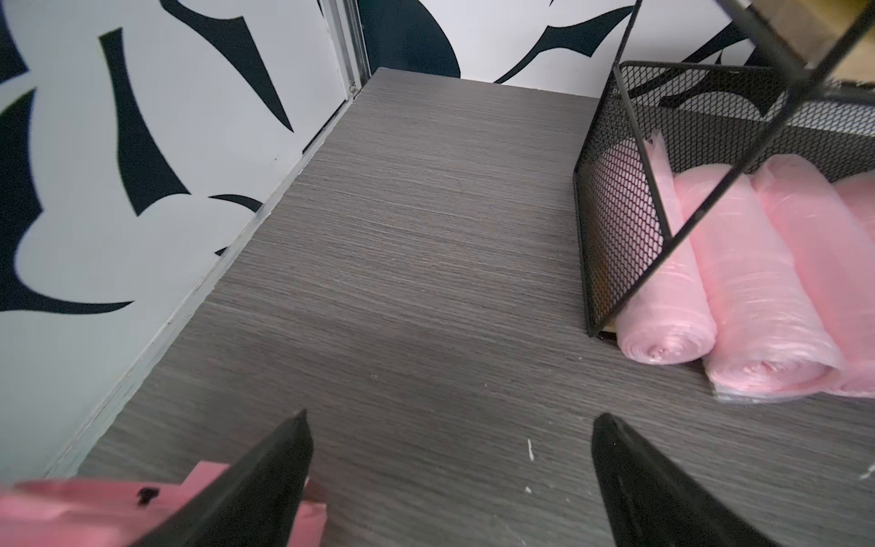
Could you tell me the side and height adjustment to line the gripper up with the pink roll @ [791, 185], in centimeters? Number only. Use signs: + is right and down.
Answer: [22.4, -4.1]
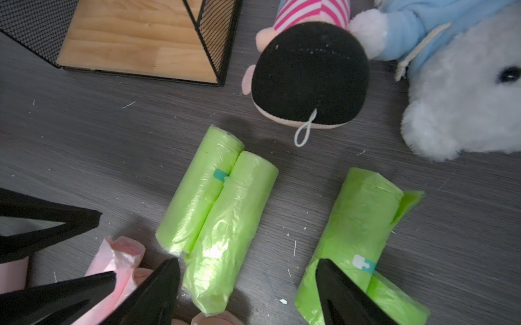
Could you tell me the side and height adjustment to line the gripper up with the small black-headed plush doll, in centimeters? Number only. Positive means right and down.
Answer: [4.6, -7.6]
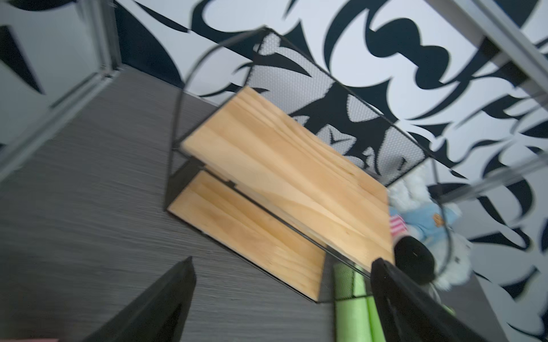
Could you tell me the side and height adjustment to line the gripper up with the green roll @ [352, 328], in centimeters? Number only. Use signs: + is right and down.
Answer: [11.7, 27.0]
